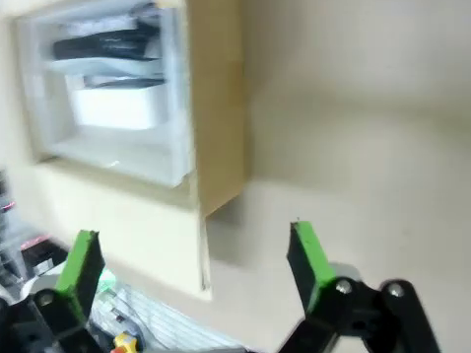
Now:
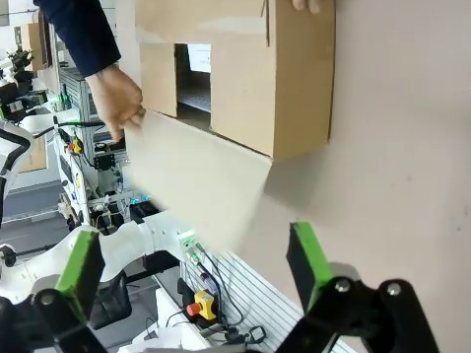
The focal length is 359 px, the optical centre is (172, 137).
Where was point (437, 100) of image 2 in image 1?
[359, 146]
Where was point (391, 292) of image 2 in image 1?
on the gripper
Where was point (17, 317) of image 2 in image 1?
on the gripper
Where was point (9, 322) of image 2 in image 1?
on the gripper
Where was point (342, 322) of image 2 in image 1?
on the gripper
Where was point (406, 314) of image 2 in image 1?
on the gripper
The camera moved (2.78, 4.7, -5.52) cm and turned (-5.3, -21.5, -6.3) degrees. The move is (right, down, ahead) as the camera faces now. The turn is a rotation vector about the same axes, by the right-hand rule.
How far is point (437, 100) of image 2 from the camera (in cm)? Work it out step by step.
Same point in image 1: (359, 146)
Lens distortion: too large to triangulate
Estimated depth ≈ 29.3 cm
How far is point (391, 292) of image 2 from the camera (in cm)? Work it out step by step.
Same point in image 1: it moves with the camera, so can't triangulate
Estimated depth ≈ 9.1 cm
